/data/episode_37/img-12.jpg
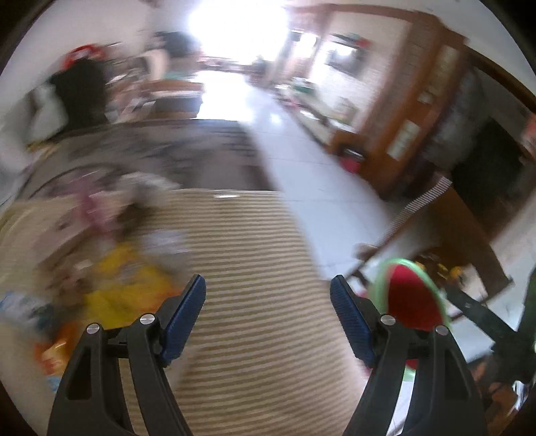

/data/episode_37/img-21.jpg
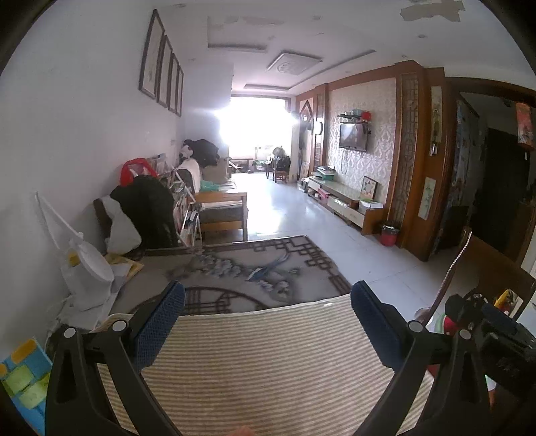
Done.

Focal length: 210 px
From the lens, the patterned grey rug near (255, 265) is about 65.6 cm away.
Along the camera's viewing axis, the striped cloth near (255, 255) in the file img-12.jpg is 32.4 cm out.
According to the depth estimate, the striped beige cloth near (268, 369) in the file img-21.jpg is 32.7 cm from the camera.
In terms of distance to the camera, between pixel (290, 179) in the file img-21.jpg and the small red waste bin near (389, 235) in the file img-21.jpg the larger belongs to pixel (290, 179) in the file img-21.jpg.
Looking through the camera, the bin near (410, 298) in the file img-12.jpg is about 37.3 cm away.
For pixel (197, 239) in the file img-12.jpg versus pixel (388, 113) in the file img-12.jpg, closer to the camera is pixel (197, 239) in the file img-12.jpg.
